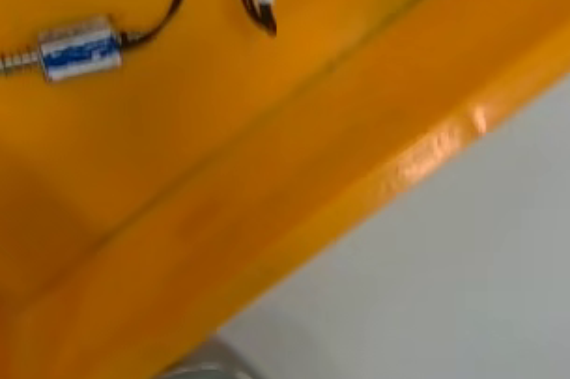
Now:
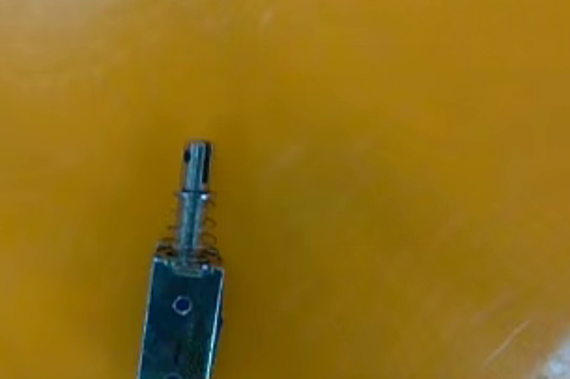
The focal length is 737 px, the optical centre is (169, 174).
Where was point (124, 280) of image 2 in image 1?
out of view
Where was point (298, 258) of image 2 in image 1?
out of view
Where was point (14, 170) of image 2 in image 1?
out of view
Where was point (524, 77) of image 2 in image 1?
out of view
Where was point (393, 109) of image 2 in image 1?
out of view
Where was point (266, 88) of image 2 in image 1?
out of view
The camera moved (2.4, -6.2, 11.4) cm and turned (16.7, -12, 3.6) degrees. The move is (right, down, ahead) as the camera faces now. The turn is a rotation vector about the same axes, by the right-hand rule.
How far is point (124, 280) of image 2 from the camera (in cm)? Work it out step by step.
In image 1: out of view, so can't triangulate
Estimated depth ≈ 15.2 cm
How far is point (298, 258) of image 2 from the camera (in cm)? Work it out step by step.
In image 1: out of view, so can't triangulate
Estimated depth ≈ 15.2 cm
